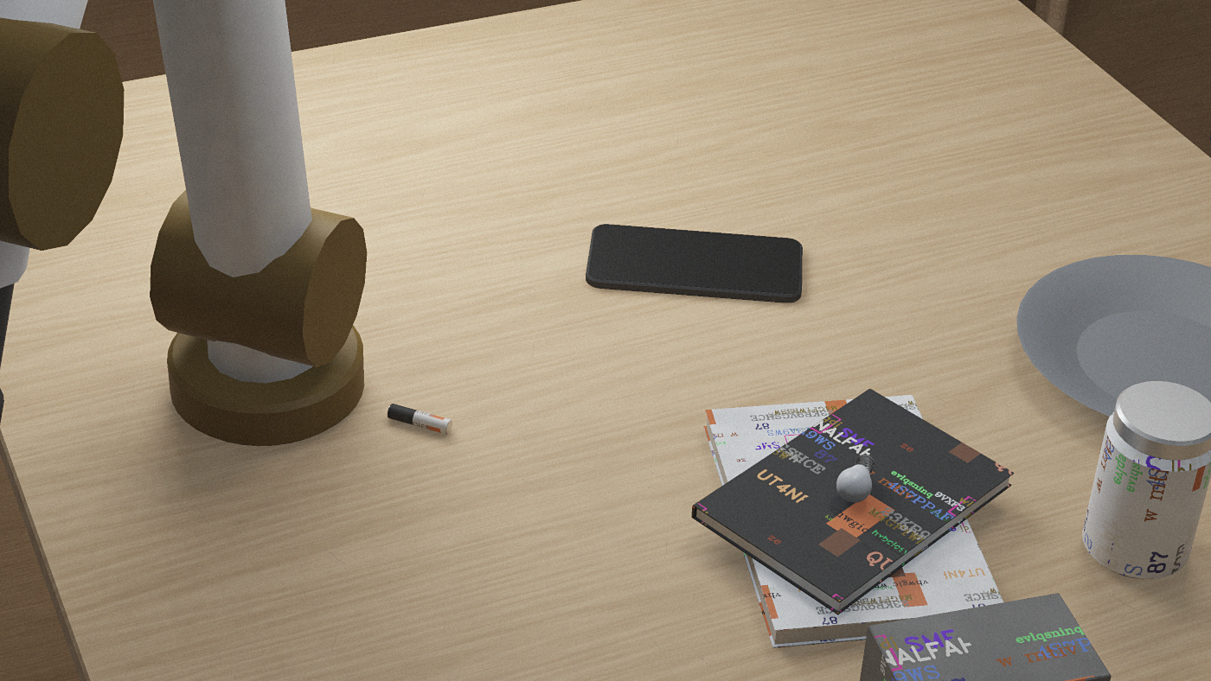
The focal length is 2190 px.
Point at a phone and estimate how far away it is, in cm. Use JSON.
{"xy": [695, 263], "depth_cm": 163.5}
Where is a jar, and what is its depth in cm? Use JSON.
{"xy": [1150, 480], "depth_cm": 133.3}
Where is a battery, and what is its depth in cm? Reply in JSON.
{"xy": [419, 418], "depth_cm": 147.4}
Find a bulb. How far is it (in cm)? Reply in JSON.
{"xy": [856, 480], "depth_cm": 138.1}
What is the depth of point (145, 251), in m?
1.634
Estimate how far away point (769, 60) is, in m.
1.903
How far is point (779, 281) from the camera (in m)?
1.621
